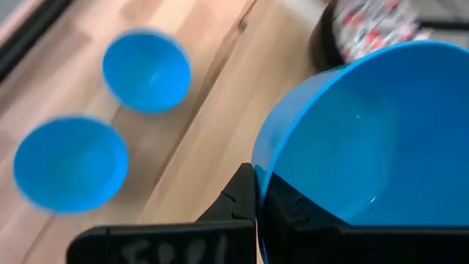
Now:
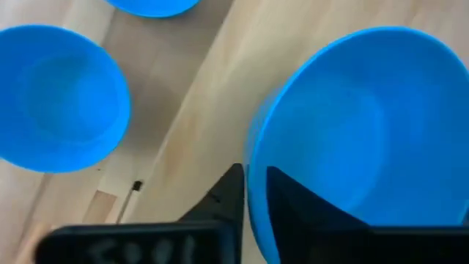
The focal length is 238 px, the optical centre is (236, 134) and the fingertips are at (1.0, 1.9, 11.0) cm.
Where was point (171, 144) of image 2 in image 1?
[163, 183]
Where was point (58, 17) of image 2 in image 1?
[81, 110]
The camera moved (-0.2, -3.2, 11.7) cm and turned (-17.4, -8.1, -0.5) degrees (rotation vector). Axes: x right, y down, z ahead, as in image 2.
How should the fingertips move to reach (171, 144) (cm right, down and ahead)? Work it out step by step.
Same point in image 1: (163, 183)
Lens distortion: small
Without the rotation = (163, 183) rotated by (17.4, 8.1, 0.5) degrees = (199, 109)
Parallax in y = 109 − 144 = -35 px
Pixels from centre = 109 − 134 = -25 px
Depth = (focal length × move down − pixels from centre × move ahead) ÷ parallax = (238 × (-3.2) − (-25) × 11.7) ÷ (-35) = (-761.6 − (-292.5)) ÷ (-35) = -469.1 ÷ (-35) = 13.4 cm
Right of the camera = (x − centre x) × depth ÷ focal length = (171 − 236) × 13.4 ÷ 238 = -3.7 cm
Down from the camera = (y − centre y) × depth ÷ focal length = (144 − 134) × 13.4 ÷ 238 = 0.6 cm
From the fingertips = (right, down, depth) − fingertips = (-3.7, 0.6, 13.4) − (1.0, 1.9, 11.0) = (-4.7, -1.3, 2.4) cm
Between the fingers? no
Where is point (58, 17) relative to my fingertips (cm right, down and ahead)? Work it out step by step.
Same point in image 1: (81, 110)
Lens distortion: small
Without the rotation = (81, 110) rotated by (17.4, 8.1, 0.5) degrees = (116, 36)
Parallax in x = 116 − 58 = 58 px
Pixels from centre = 116 − 236 = -120 px
Depth = (focal length × move right − pixels from centre × move ahead) ÷ parallax = (238 × (-0.2) − (-120) × 11.7) ÷ 58 = (-47.6 − (-1404)) ÷ 58 = 1356.4 ÷ 58 = 23.4 cm
Right of the camera ≈ -17.8 cm
Down from the camera ≈ -11.6 cm
From the fingertips = (right, down, depth) − fingertips = (-17.8, -11.6, 23.4) − (1.0, 1.9, 11.0) = (-18.8, -13.5, 12.4) cm
Between the fingers? no
